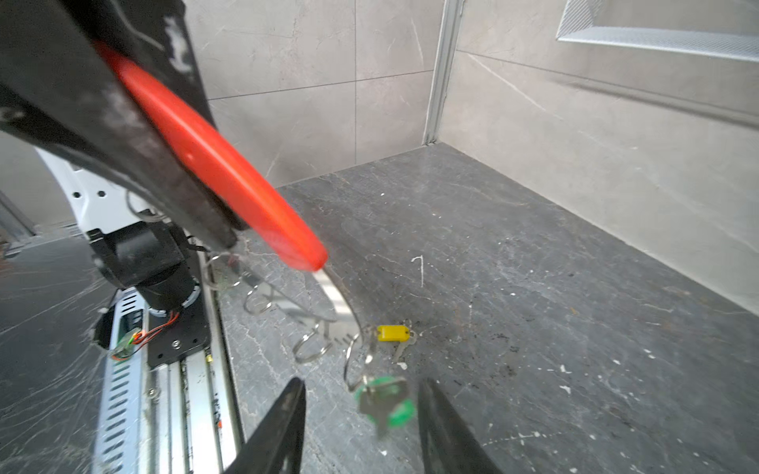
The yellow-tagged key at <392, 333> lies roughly eleven inches from the fingertips.
